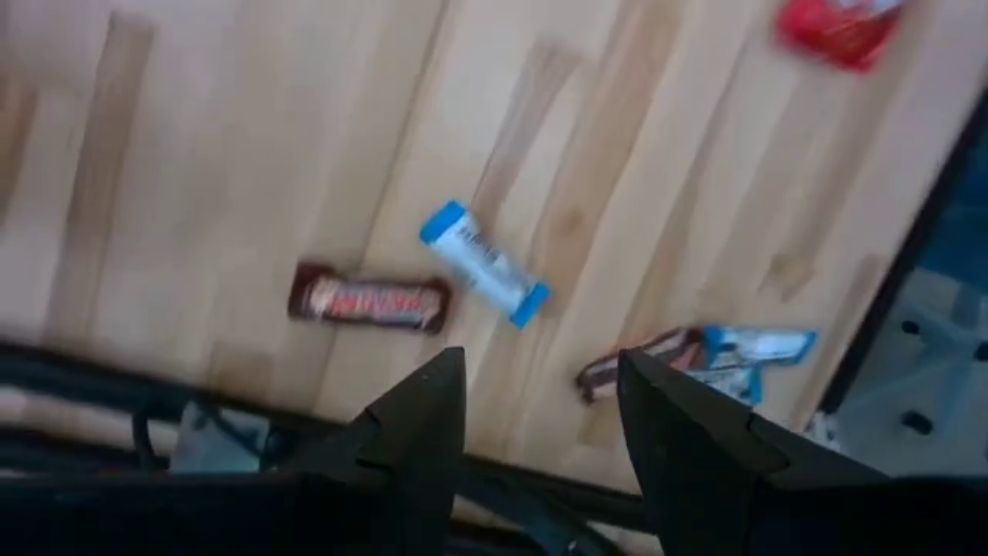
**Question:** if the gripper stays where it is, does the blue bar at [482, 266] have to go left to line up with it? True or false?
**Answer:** false

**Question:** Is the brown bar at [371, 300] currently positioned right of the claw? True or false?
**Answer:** false

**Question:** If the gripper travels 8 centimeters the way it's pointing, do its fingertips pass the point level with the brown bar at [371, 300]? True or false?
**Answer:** false

